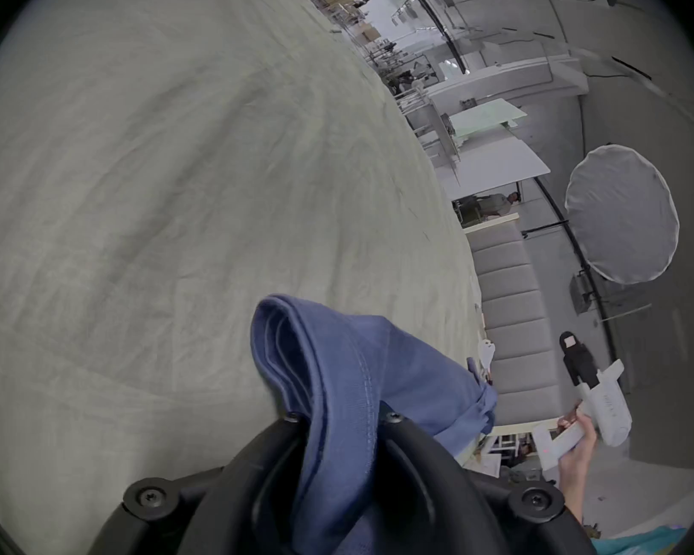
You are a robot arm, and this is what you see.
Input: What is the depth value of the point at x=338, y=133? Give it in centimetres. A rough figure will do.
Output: 23 cm
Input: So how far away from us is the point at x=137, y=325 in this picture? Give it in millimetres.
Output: 60 mm
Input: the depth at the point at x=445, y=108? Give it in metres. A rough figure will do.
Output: 4.37 m
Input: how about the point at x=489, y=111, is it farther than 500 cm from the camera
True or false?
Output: False
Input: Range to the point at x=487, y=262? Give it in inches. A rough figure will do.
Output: 48 in
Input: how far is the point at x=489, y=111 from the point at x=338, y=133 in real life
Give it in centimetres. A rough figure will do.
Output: 470 cm
